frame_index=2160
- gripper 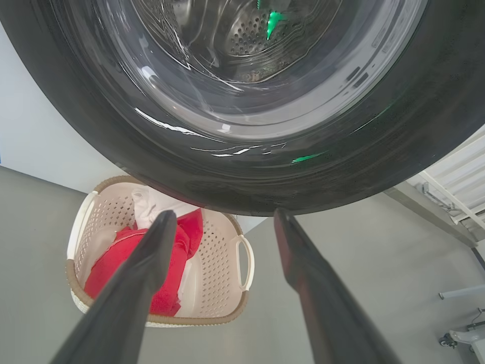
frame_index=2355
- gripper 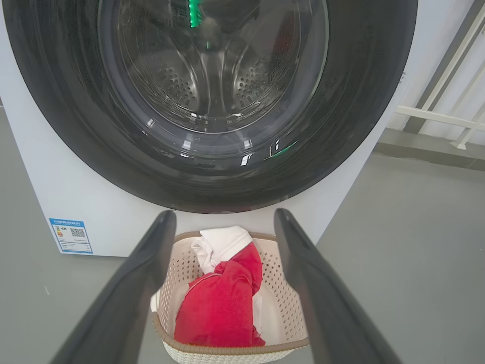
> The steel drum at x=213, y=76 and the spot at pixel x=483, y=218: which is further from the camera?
The spot at pixel x=483, y=218, it's more distant.
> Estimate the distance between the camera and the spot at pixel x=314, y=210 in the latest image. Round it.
Around 53 centimetres.
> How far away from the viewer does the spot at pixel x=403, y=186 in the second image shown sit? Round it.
Depth: 114 centimetres.
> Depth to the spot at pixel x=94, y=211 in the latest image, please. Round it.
47 centimetres or so.
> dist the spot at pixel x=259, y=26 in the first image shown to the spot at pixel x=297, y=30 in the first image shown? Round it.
Somewhere around 5 centimetres.
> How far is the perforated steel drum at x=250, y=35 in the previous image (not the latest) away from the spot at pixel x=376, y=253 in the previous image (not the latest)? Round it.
115 centimetres or so.
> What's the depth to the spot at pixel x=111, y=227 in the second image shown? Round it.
The depth is 50 centimetres.
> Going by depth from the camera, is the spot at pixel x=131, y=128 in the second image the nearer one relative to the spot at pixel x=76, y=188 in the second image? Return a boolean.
True
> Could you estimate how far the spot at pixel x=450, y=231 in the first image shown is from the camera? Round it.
About 200 centimetres.
